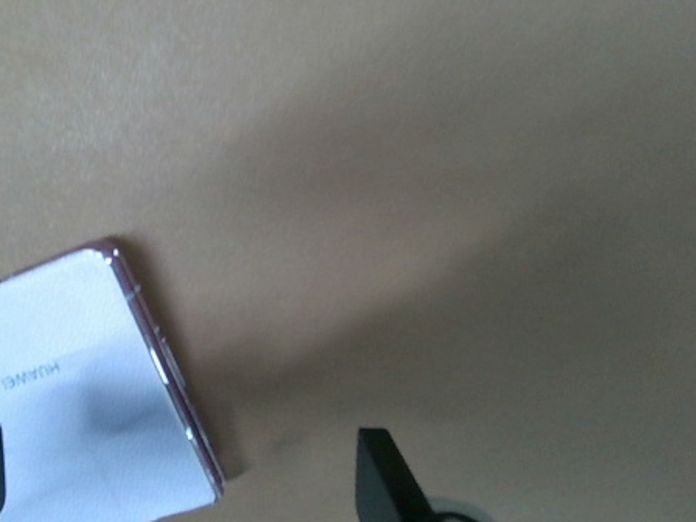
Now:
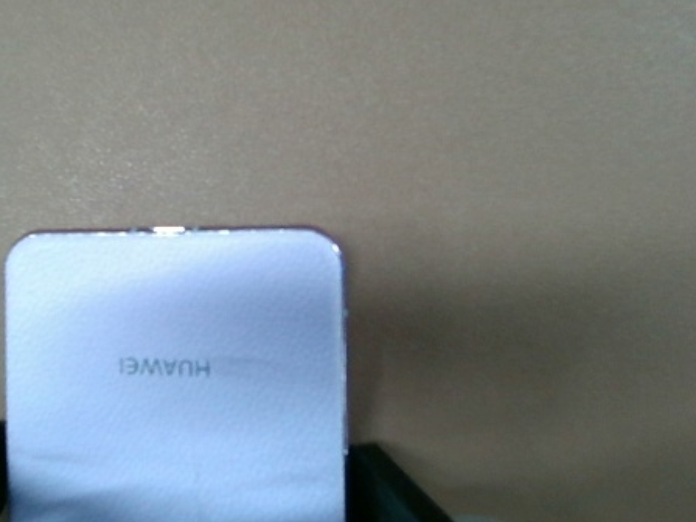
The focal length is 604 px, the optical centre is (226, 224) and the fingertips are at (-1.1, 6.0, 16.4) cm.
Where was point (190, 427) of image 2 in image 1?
[63, 407]
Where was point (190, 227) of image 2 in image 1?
[8, 277]
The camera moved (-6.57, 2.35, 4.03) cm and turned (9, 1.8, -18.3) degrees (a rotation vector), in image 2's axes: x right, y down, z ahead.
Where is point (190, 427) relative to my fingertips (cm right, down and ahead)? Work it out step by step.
Match in image 1: (63, 407)
Lens distortion: small
With the camera's turn undone = (63, 407) rotated by (-9, -1.8, 18.3) degrees = (-35, 448)
Disparity in x = -35 - 190 = -225 px
Pixels from centre = -35 - 226 = -261 px
Depth = (focal length * move right - pixels from centre * move ahead) / disparity = (604 * (-6.57) - (-261) * 4.03) / (-225) = (-3968.28 - (-1051.83)) / (-225) = -2916.45 / (-225) = 13.0 cm
Right of the camera = (x - centre x) * depth / focal length = (190 - 226) * 13.0 / 604 = -0.8 cm
Down from the camera = (y - centre y) * depth / focal length = (427 - 224) * 13.0 / 604 = 4.4 cm
From the fingertips = (right, down, depth) - fingertips = (-0.8, 4.4, 13.0) - (-1.1, 6.0, 16.4) = (0.3, -1.6, -3.4) cm
Would the fingertips close on that exact spot? no
